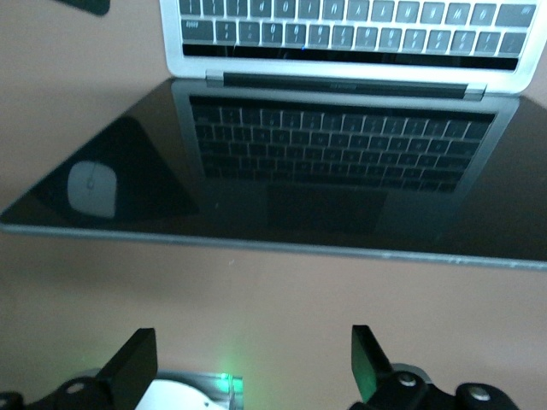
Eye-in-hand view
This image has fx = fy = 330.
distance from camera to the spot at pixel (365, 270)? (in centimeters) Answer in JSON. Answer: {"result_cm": 37.5}
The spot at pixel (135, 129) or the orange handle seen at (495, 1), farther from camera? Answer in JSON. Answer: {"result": null}
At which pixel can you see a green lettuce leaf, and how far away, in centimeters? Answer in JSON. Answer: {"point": null, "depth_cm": null}
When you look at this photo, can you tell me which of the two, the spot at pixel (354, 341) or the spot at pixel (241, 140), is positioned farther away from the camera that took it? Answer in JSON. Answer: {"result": "spot at pixel (241, 140)"}
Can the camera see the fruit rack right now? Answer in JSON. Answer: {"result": false}
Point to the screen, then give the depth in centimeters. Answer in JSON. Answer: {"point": [273, 170], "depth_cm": 17.1}
